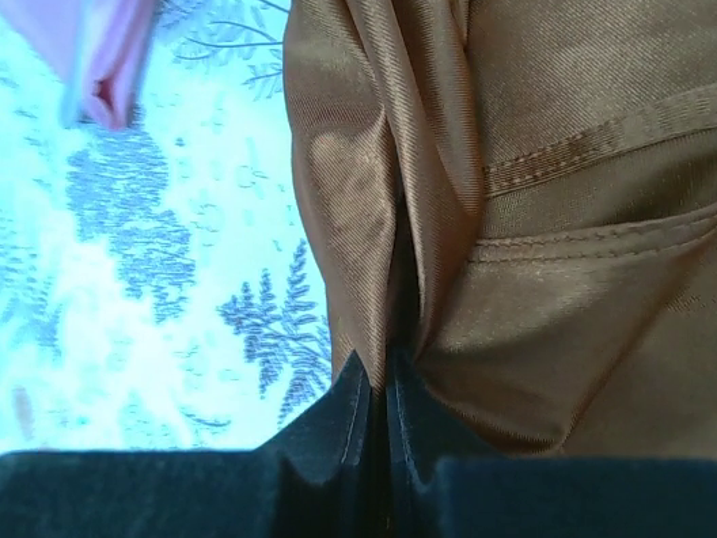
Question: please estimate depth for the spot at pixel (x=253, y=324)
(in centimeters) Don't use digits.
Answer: twenty centimetres

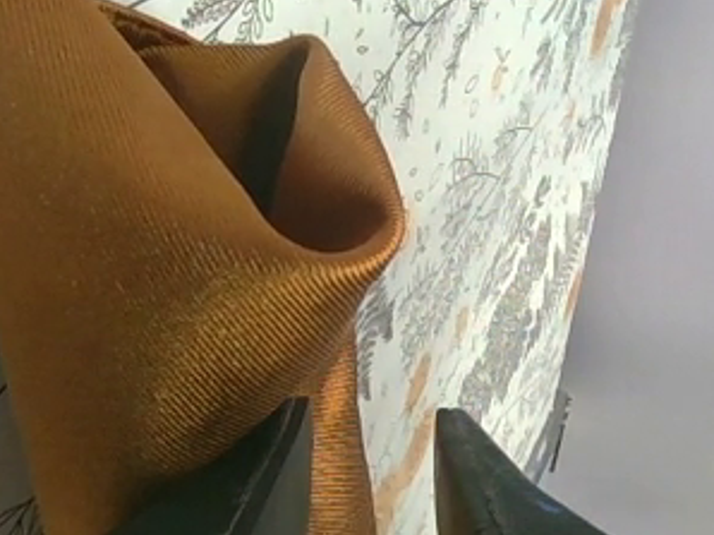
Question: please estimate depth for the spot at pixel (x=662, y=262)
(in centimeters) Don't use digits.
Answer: sixty-eight centimetres

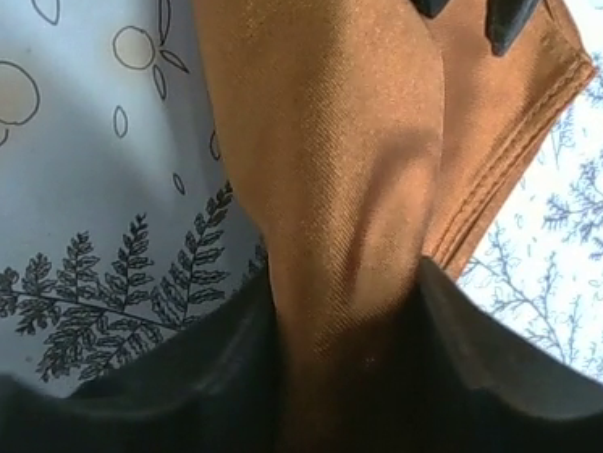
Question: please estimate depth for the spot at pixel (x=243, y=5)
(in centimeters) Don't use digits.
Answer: eleven centimetres

